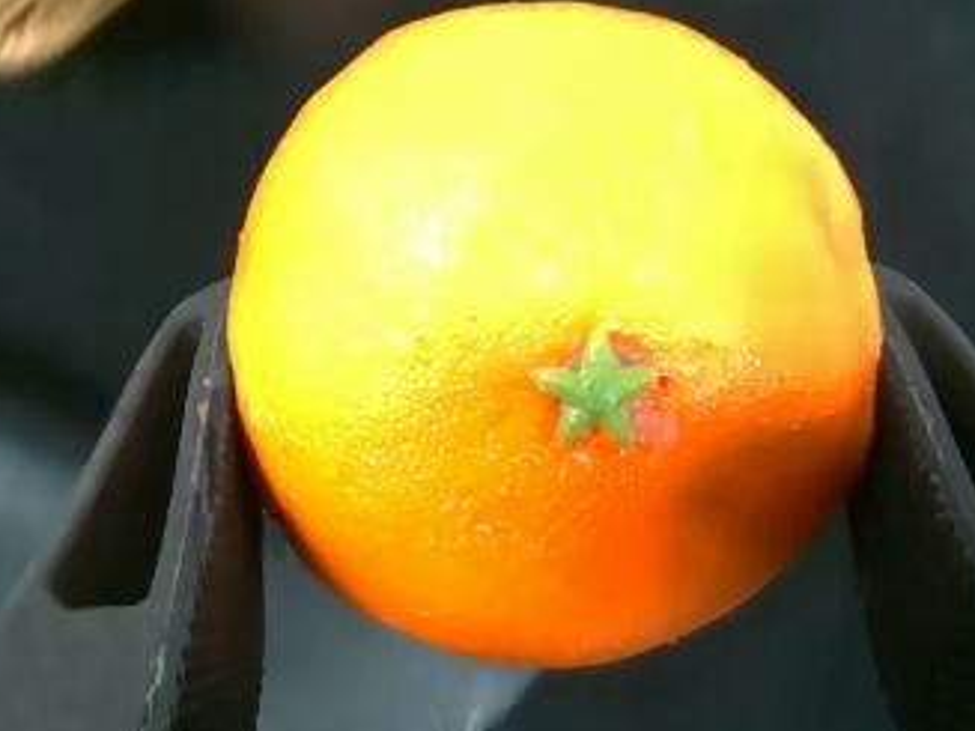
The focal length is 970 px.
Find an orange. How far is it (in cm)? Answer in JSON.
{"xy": [550, 335], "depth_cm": 8.0}
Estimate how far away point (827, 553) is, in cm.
23.5
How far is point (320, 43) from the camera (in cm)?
24.4
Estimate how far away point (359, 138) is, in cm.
9.0
